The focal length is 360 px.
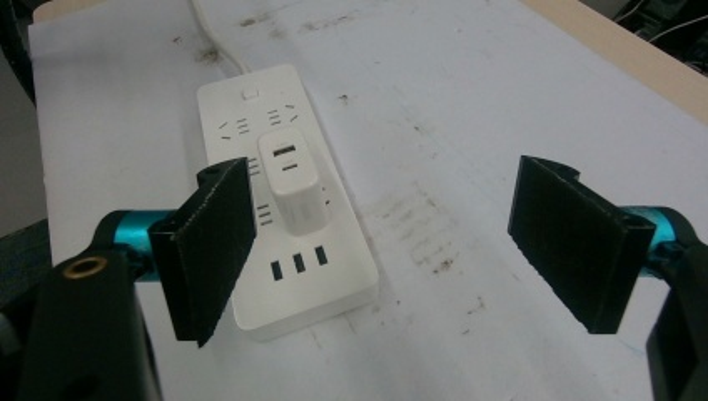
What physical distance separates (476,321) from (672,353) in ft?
0.542

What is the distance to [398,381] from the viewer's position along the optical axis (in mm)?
206

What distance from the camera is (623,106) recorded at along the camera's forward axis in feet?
1.012

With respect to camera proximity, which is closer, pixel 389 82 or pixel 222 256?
pixel 222 256

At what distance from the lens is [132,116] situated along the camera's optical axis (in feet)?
1.100

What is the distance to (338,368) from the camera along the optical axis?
211mm

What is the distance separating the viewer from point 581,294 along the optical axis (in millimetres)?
86

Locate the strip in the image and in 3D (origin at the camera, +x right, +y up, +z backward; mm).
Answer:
(251, 107), at (-81, 75, -290)

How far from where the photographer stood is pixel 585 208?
0.084 m

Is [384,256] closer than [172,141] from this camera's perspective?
Yes

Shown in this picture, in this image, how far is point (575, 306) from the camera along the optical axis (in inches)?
3.46

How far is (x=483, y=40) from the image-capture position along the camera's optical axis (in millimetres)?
365

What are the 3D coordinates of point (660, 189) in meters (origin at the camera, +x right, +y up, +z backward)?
(0.227, 0.009, -0.265)

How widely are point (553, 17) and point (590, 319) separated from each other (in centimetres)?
40.3

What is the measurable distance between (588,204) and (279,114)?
0.240m

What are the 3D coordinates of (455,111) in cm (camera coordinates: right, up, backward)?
(8.9, 7.9, -31.5)

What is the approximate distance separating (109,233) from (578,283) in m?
0.109
